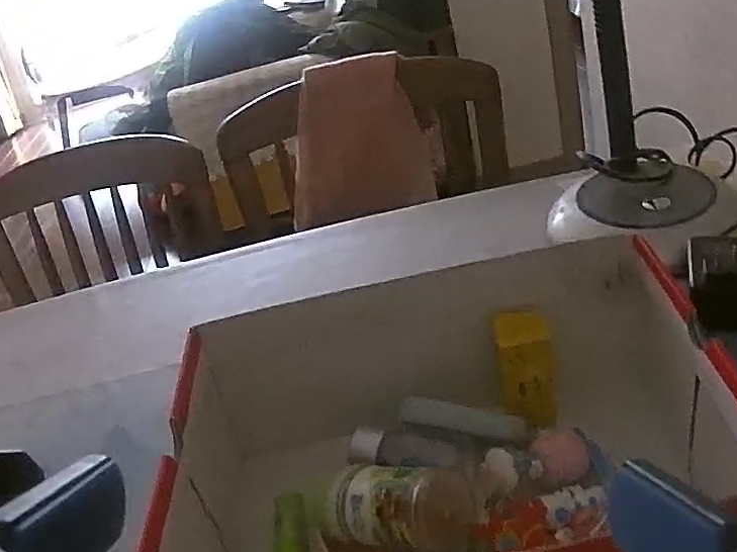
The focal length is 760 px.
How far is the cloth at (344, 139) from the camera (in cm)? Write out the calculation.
Real span ≈ 18.5 cm
Endpoints: (298, 150), (418, 122)
Span in the image = √((418 - 298)² + (150 - 122)²) = 123 px
Depth = focal length × real span / span in the image = 760 × 18.5 / 123 = 114.3 cm
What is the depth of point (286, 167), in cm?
117.9
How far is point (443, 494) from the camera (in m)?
0.352
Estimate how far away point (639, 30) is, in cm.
94.4
